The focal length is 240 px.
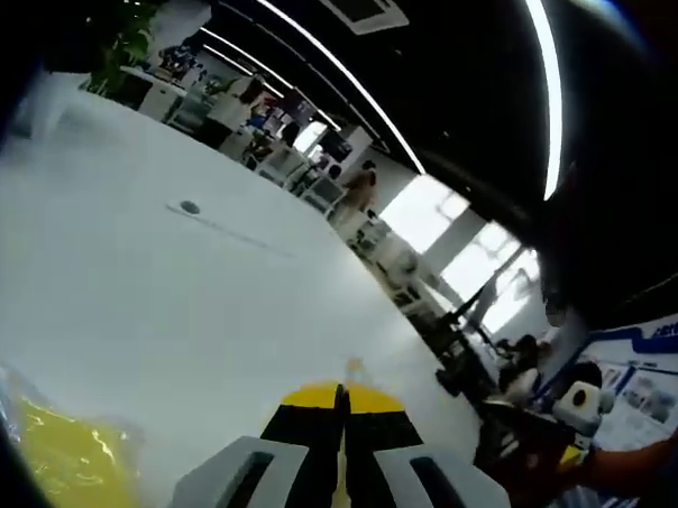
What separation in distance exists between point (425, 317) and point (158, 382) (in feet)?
7.261

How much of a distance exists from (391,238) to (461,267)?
155.1 cm

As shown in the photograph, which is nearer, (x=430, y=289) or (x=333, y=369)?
(x=333, y=369)

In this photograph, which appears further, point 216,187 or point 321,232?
point 321,232

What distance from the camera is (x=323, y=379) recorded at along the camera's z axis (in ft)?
0.895

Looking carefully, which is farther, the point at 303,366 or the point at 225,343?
the point at 303,366

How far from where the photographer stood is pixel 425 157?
4.486 m

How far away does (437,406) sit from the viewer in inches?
15.66

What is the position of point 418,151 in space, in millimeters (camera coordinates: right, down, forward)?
(1685, -2240, 4618)

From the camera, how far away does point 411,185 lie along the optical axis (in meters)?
5.495

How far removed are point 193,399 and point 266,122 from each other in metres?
3.378

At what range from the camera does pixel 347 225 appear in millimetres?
4177

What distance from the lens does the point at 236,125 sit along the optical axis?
2069 millimetres

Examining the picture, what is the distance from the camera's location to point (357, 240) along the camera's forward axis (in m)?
4.744

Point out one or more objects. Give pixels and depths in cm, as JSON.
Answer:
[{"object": "small grey disc", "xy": [189, 208], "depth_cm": 35.9}]

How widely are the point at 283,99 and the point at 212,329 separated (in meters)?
3.237

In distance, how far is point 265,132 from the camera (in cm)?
277.6

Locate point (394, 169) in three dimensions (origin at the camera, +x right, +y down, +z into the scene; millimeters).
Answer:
(1454, -2255, 5933)
